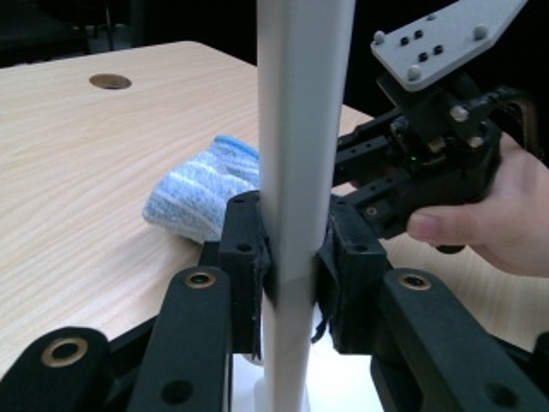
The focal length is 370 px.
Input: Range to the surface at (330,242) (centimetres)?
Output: About 8.9 cm.
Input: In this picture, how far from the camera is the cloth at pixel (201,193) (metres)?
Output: About 0.211 m.
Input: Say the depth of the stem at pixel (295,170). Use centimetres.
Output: About 7.4 cm.
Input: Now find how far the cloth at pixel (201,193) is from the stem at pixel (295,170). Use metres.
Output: About 0.145 m.
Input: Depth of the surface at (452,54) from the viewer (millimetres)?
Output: About 169 mm.
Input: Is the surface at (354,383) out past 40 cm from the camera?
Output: No.
